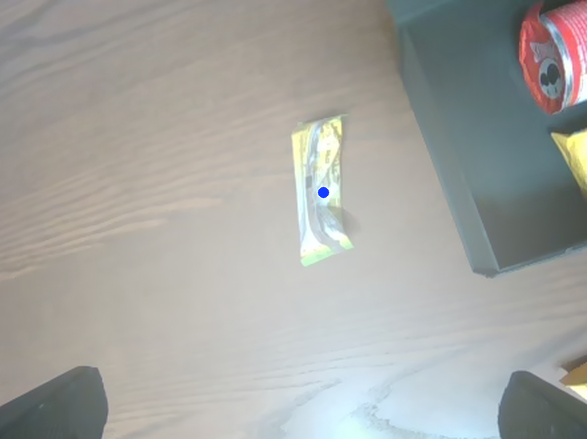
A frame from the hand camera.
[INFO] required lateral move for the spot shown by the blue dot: right
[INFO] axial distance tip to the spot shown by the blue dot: 265 millimeters
